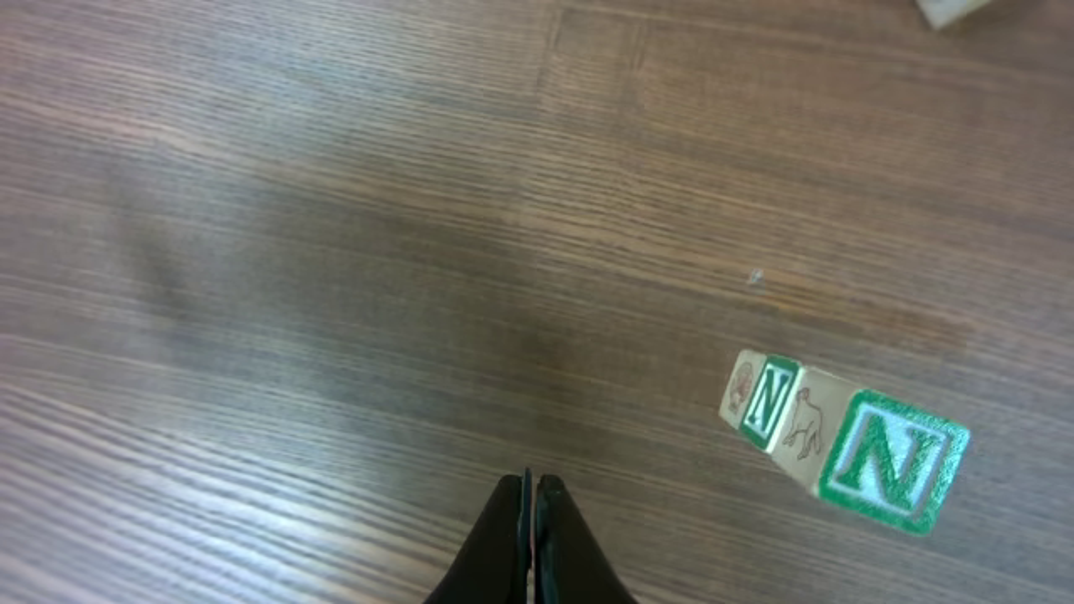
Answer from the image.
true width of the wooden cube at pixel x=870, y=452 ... 3.0 centimetres
